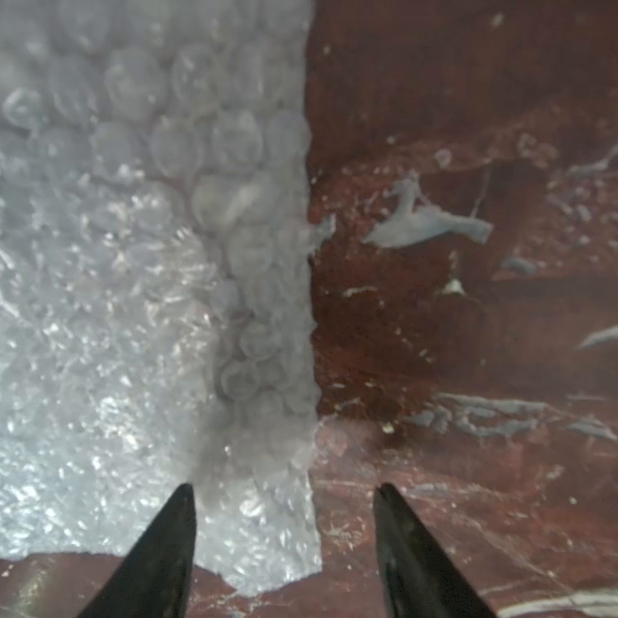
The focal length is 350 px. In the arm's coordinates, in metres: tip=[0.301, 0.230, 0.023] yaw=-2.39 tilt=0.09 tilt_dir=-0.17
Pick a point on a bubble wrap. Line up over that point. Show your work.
Bubble wrap: at (56, 237)
Spot straight below the gripper: (288, 467)
Gap right in the picture ≈ -0.055 m
Gap up in the picture ≈ 0.066 m
Picture right, in the arm's axes = (cos(yaw), sin(yaw)) = (cos(-2.39), sin(-2.39)) = (-0.731, -0.683)
Picture up, in the arm's axes = (-sin(yaw), cos(yaw)) = (0.683, -0.731)
Move = gap right · picture right + gap up · picture up = -0.055 · (-0.731, -0.683) + 0.066 · (0.683, -0.731) = (0.085, -0.011) m
New position = tip + move = (0.301, 0.230) + (0.085, -0.011) = (0.386, 0.219) m
Length of the move = √(0.085² + (-0.011)²) = 0.086 m
Lined up already (within 0.02 m)? 0.086 ≥ 0.02, so no
